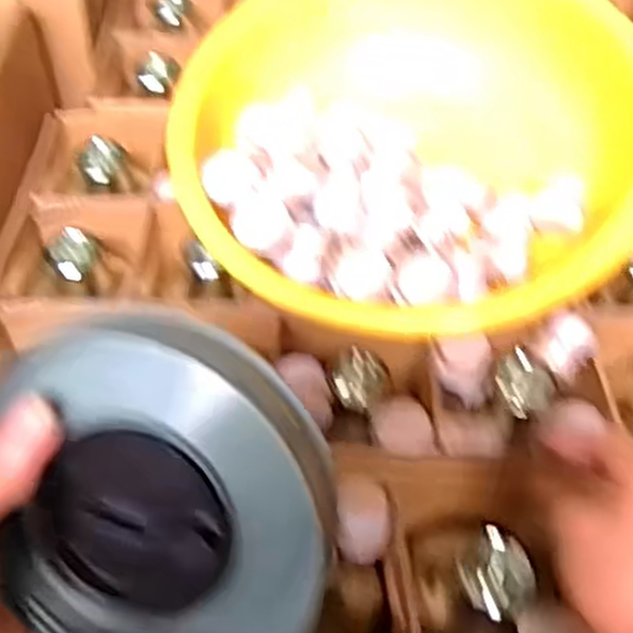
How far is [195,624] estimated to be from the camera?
0.975ft

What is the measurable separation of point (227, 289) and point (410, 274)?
187mm

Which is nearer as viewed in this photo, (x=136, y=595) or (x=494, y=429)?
(x=136, y=595)

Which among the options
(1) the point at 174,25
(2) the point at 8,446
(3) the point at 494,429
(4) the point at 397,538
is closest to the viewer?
(2) the point at 8,446

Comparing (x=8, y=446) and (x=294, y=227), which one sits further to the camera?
(x=294, y=227)

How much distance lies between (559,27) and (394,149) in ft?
0.506

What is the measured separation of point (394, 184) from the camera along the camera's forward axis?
0.651m

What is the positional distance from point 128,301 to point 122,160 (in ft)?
0.516

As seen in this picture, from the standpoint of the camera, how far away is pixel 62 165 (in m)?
0.811

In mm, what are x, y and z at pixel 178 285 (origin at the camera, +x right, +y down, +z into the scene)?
(-119, -27, 727)

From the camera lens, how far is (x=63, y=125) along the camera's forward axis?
2.637 ft

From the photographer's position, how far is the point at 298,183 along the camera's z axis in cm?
64.5

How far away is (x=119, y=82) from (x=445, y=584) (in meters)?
0.611

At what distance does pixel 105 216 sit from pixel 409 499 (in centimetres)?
35.9

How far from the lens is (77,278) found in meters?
0.706

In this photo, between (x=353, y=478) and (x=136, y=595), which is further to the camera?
(x=353, y=478)

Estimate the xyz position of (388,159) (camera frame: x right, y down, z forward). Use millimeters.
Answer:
(56, -123, 663)

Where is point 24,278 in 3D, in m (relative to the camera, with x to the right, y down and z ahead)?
(-0.261, -0.034, 0.736)

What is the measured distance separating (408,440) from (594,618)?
0.783ft

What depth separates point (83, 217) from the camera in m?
0.738

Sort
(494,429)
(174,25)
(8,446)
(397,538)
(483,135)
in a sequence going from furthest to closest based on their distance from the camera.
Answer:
(174,25), (483,135), (494,429), (397,538), (8,446)

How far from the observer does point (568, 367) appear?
2.115ft

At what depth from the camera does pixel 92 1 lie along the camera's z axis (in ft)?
2.762
